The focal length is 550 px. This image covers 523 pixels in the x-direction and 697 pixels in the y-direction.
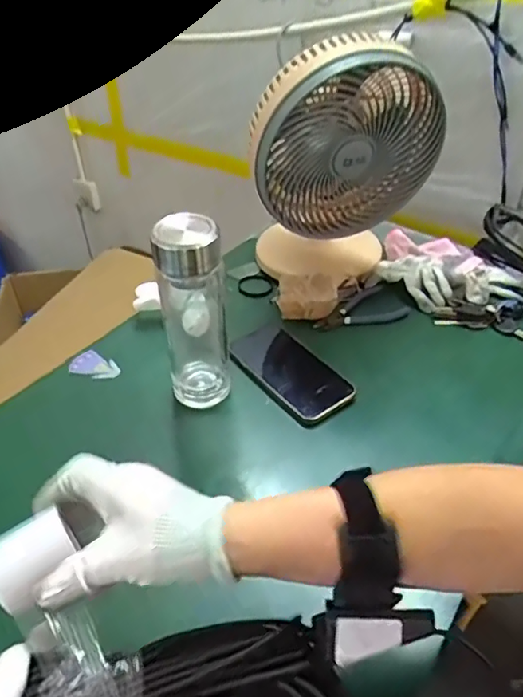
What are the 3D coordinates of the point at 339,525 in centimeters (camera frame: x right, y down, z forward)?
(4.6, 10.5, 32.8)

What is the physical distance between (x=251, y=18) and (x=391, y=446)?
2.727 ft

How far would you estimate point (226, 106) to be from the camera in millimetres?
1126

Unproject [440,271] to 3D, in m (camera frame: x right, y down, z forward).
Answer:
(0.239, -0.103, 0.734)

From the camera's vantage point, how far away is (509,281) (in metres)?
0.747

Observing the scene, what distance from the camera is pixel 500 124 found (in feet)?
2.795

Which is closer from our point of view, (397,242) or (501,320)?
(501,320)

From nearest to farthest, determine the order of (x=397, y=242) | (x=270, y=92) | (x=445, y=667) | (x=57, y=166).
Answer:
(x=270, y=92) → (x=397, y=242) → (x=445, y=667) → (x=57, y=166)

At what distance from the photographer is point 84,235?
169.2 centimetres

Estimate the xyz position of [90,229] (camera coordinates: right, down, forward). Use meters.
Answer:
(-0.501, -0.350, 1.611)

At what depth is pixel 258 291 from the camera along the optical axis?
756mm

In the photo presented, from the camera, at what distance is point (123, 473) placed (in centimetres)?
36.0

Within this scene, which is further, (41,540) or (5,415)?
(5,415)

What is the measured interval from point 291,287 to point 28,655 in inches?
19.64

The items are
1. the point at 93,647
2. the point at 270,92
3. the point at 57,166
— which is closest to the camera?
the point at 93,647

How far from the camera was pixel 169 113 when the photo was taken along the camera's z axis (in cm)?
123.7

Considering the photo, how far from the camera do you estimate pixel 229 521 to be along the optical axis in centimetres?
32.6

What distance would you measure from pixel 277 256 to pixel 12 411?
408 mm

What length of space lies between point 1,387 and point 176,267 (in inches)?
40.96

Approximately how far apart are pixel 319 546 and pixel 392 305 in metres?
0.488

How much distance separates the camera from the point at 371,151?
0.616 metres

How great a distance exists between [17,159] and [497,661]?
5.698ft

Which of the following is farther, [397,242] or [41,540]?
[397,242]
